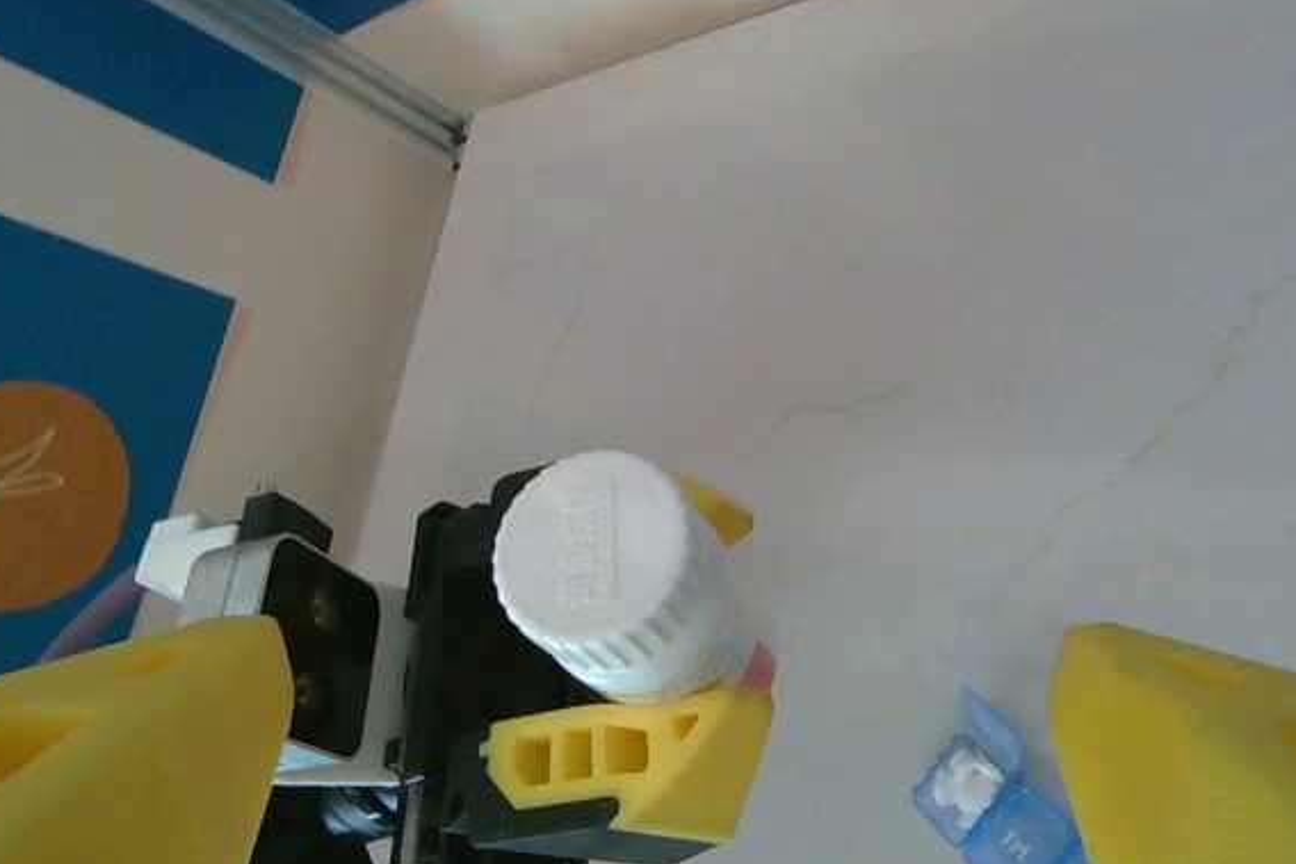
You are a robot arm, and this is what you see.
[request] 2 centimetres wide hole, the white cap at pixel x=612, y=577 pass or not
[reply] nope
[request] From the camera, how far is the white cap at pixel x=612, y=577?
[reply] The camera sees the white cap at pixel x=612, y=577 at a depth of 16.6 centimetres.
